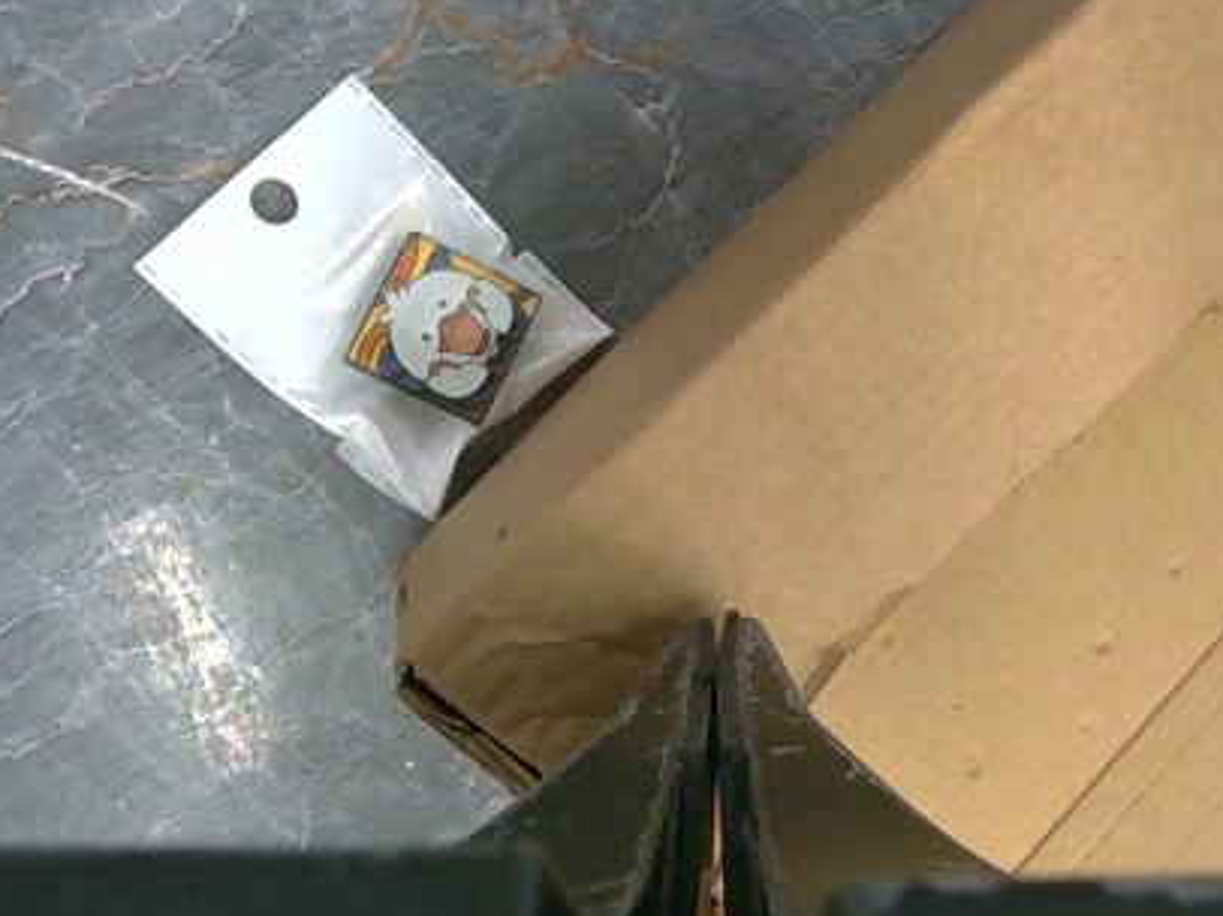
Prompt: Is the small packet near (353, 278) too wide relative to a 3.6 centimetres gripper opening?
A: Yes
B: No
Response: A

Prompt: Which way must the box near (1016, 414) move to reach the small packet, left or right?
A: right
B: left
Response: B

